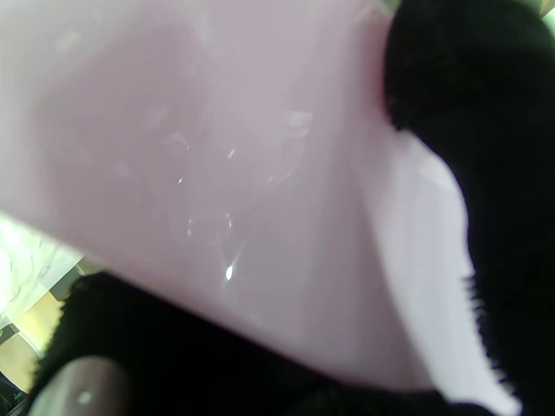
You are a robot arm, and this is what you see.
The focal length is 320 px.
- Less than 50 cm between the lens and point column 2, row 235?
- Yes.
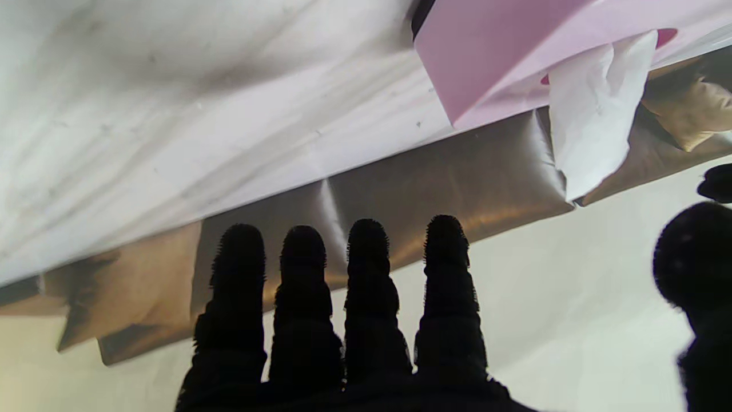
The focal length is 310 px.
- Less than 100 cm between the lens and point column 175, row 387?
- Yes.
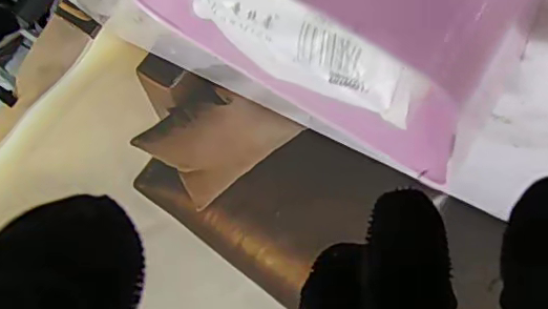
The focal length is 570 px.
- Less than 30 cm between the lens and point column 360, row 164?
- No.
